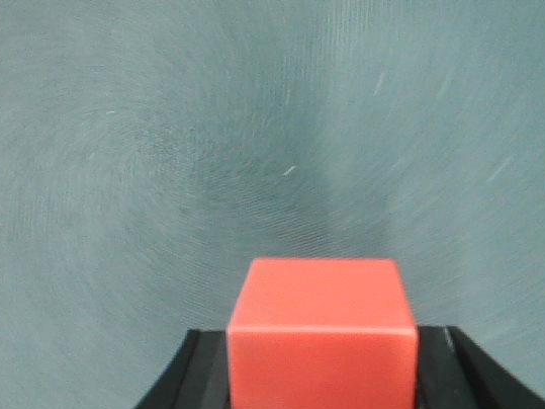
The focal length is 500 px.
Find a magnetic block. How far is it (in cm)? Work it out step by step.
Location: (322, 333)
Edge pixels: (229, 370), (414, 372)
Apparent size = √((414 - 229)² + (372 - 370)²) = 185 px
True size ≈ 3.5 cm
Depth = focal length × true size / apparent size = 500 × 3.5 / 185 = 9.5 cm
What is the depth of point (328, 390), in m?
0.10
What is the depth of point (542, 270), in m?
0.22
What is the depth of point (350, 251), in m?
0.23
